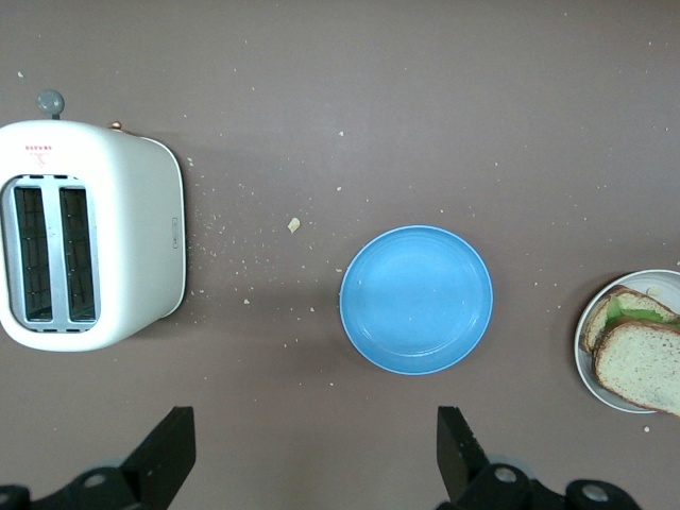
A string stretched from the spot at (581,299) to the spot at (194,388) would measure 0.550 m.
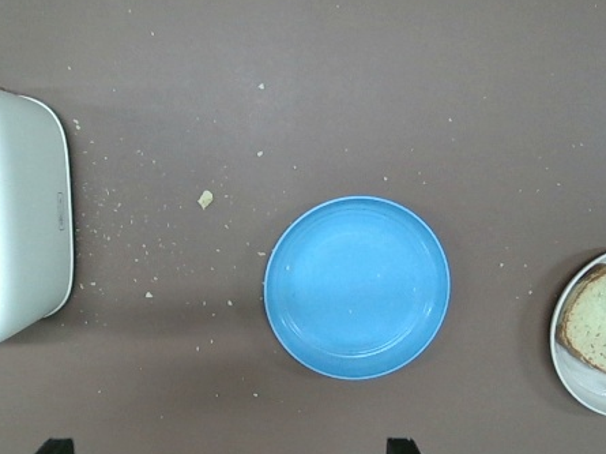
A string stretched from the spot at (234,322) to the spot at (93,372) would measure 0.169 m.
